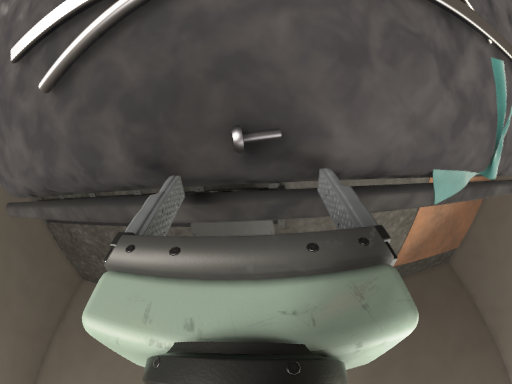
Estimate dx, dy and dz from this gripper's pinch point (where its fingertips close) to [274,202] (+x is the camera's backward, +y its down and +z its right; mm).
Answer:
(-14, 17, 21)

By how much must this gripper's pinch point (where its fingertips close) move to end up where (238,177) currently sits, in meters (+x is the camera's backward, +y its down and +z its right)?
(-0.016, -0.005, -0.010)

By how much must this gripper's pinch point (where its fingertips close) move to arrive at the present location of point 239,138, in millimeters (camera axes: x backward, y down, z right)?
(33, -27, -6)

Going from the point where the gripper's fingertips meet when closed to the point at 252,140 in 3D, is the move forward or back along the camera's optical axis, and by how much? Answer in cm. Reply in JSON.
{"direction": "back", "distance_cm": 2.4}

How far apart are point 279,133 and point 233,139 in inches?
1.30

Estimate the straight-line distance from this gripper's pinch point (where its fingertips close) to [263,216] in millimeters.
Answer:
38

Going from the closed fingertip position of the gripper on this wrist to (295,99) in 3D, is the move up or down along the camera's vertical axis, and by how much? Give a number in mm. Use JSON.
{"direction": "up", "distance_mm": 56}

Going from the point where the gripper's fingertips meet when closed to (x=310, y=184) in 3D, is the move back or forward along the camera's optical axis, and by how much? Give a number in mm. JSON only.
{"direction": "forward", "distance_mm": 972}

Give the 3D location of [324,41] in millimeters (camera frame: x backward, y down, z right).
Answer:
(-110, -102, 47)

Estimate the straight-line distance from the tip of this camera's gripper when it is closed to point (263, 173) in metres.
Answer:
0.016

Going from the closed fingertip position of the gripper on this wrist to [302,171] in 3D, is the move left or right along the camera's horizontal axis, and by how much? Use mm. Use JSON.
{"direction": "right", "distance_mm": 44}

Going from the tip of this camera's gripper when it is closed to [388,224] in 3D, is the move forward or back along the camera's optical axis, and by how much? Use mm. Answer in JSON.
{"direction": "forward", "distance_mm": 1147}

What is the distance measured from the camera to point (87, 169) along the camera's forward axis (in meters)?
0.157

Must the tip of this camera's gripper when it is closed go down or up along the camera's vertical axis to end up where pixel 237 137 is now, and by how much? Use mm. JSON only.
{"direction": "up", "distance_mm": 28}

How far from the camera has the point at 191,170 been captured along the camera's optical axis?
16.6cm

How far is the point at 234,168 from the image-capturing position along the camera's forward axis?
0.166 m

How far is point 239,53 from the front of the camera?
4.54 inches

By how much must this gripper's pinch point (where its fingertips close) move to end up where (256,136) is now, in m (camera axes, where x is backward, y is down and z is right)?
(0.025, -0.030, 0.005)
